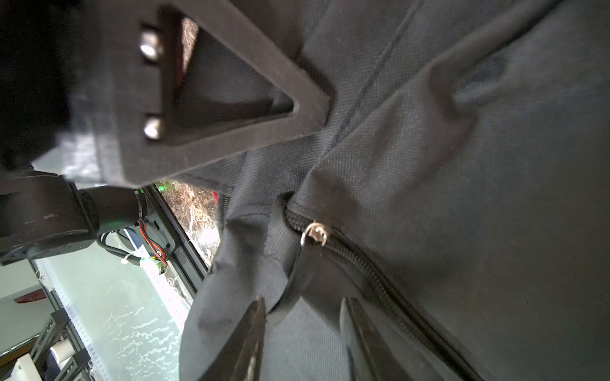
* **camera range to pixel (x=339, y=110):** 9.1 centimetres
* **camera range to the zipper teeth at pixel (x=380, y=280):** 10.2 centimetres
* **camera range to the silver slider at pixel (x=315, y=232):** 9.9 centimetres
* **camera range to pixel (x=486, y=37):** 7.0 centimetres
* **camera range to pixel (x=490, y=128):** 7.8 centimetres
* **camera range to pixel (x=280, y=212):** 11.1 centimetres
